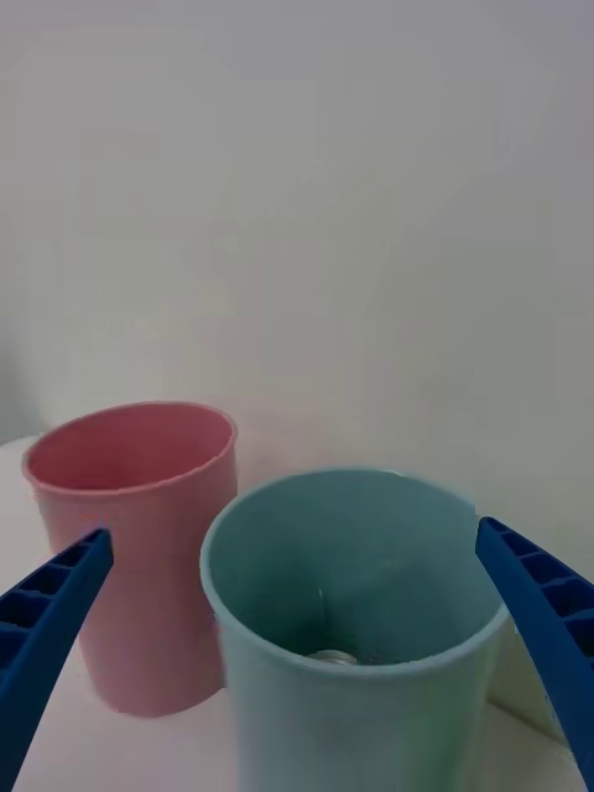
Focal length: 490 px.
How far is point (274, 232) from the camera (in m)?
0.419
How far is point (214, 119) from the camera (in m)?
0.424
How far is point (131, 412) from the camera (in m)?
0.465
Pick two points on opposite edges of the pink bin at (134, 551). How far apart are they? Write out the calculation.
Real span ≈ 27.0 cm
Edges: (115, 408), (209, 697)
Apparent span = √((209 - 115)² + (697 - 408)²) = 304 px
